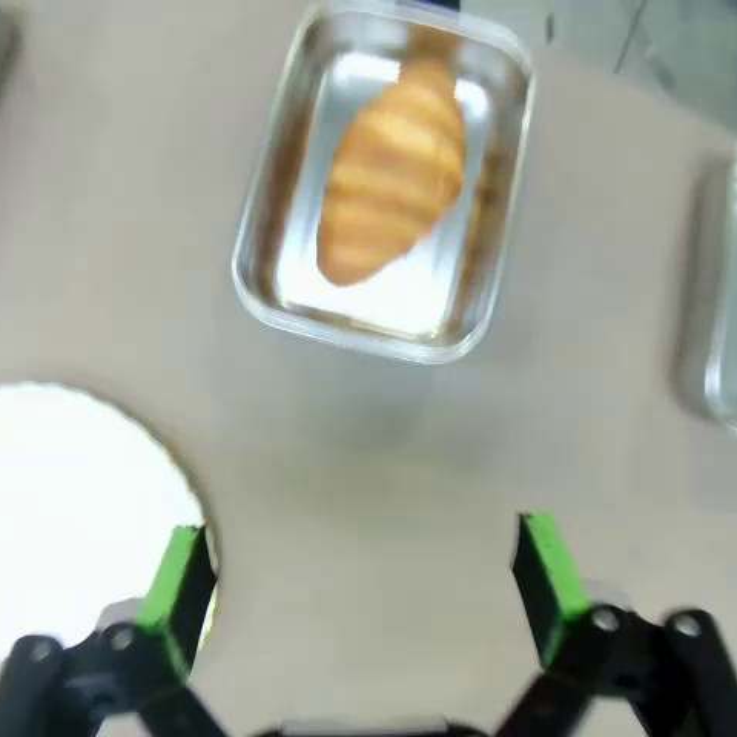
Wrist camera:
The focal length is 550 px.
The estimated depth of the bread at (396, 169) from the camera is 0.27 m.
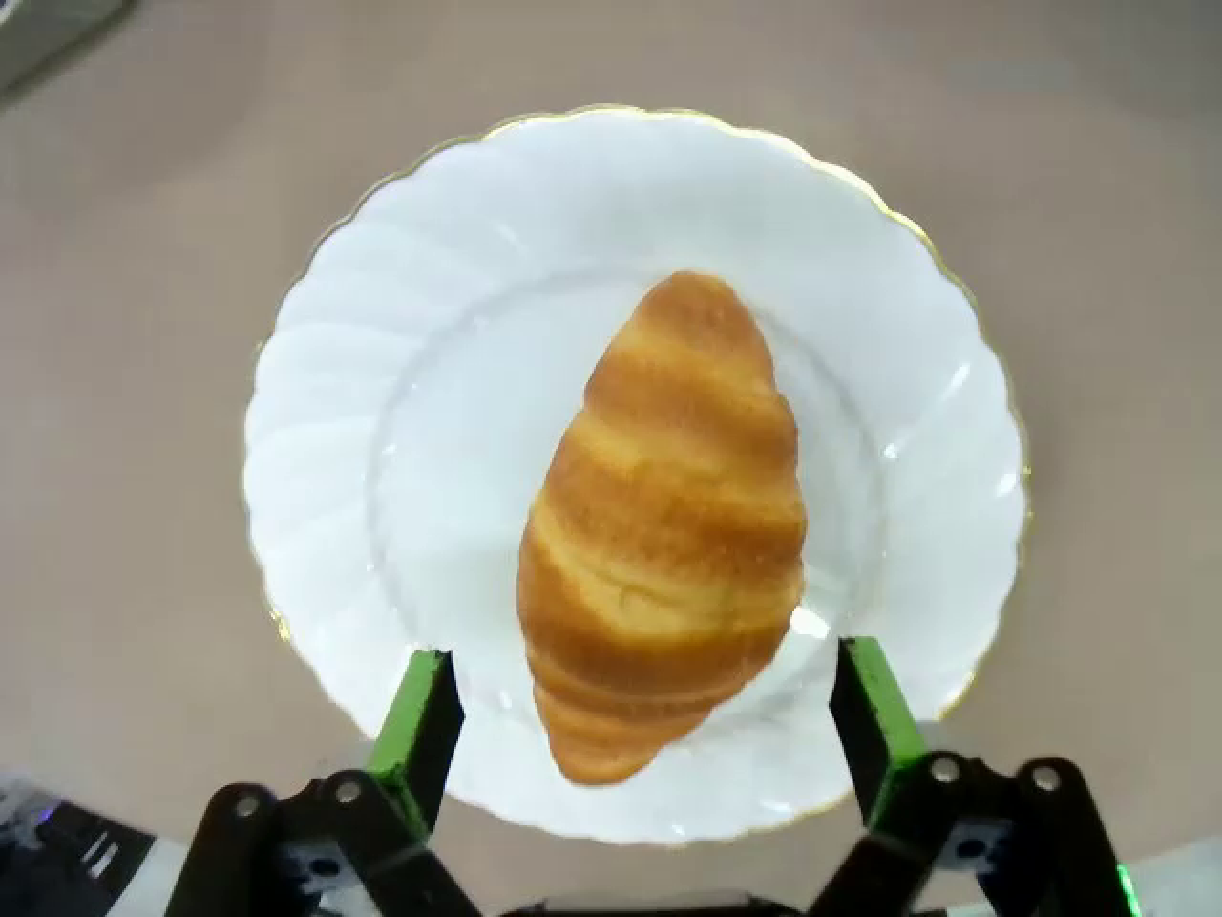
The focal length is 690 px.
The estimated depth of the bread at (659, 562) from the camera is 0.14 m.
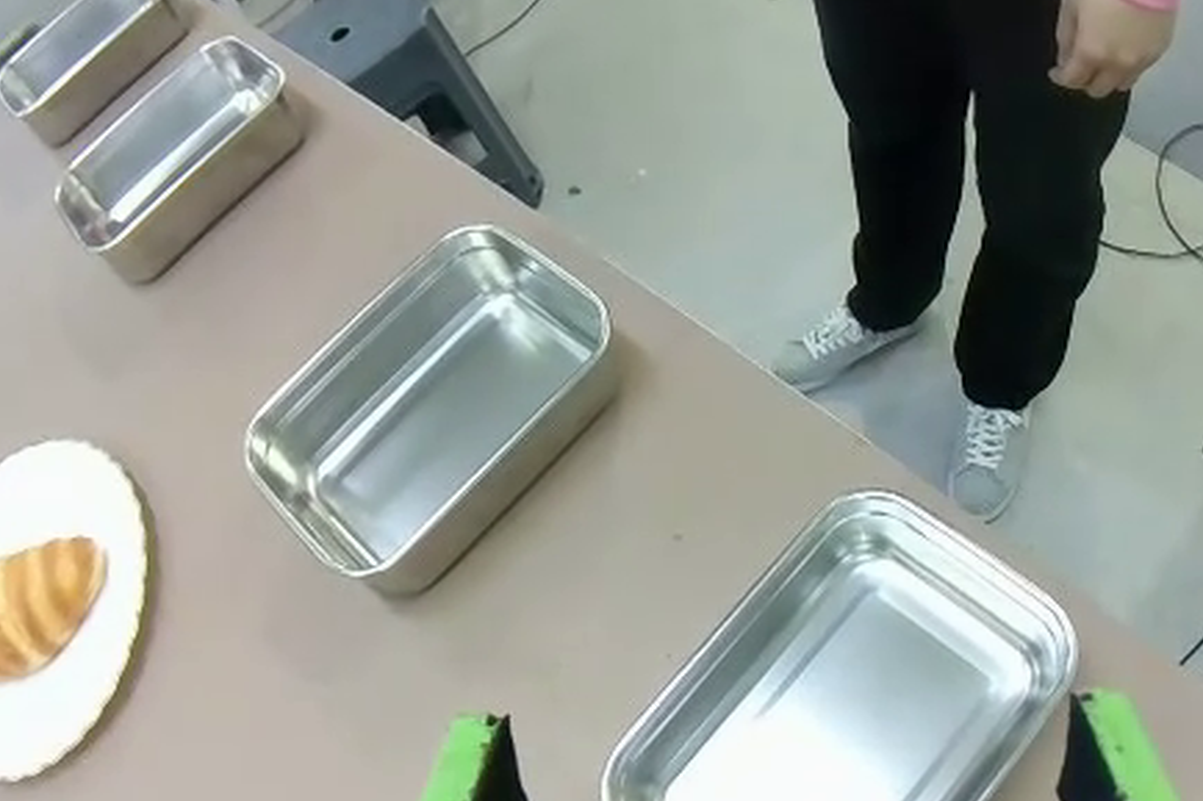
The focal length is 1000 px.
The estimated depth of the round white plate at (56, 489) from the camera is 0.54 m.
